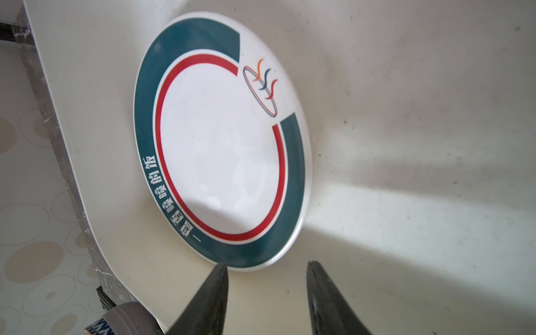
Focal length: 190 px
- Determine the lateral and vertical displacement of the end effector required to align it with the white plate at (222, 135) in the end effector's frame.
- 0.033m to the left and 0.043m up
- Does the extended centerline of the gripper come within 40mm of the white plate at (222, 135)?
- Nope
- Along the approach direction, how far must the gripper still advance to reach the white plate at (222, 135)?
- Approximately 0.074m
